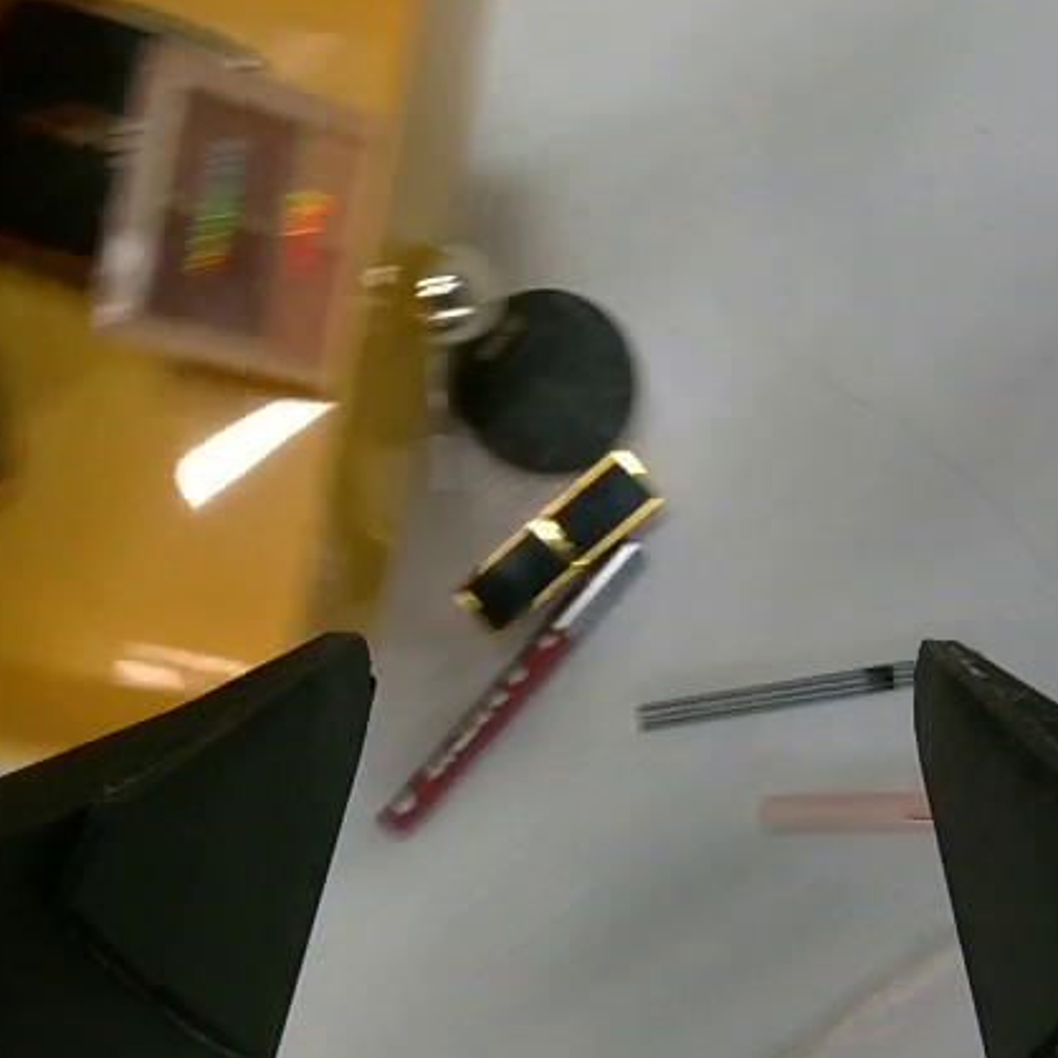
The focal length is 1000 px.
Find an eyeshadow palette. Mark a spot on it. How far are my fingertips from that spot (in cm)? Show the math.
Where the fingertips would meet: pixel (636, 660), depth ≈ 14.9 cm
Eyeshadow palette: pixel (221, 267), depth ≈ 23.0 cm
Ahead = object depth - fingertip depth = 23.0 - 14.9 = 8.1 cm
Right of the fingertips ≈ -9.9 cm
Down from the fingertips ≈ -8.2 cm
Distance = sqrt(ahead^2 + right^2 + down^2) = sqrt(8.1^2 + (-9.9)^2 + (-8.2)^2) = 15.2 cm
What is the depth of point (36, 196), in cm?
23.0
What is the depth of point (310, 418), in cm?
25.2
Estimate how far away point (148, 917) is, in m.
0.089
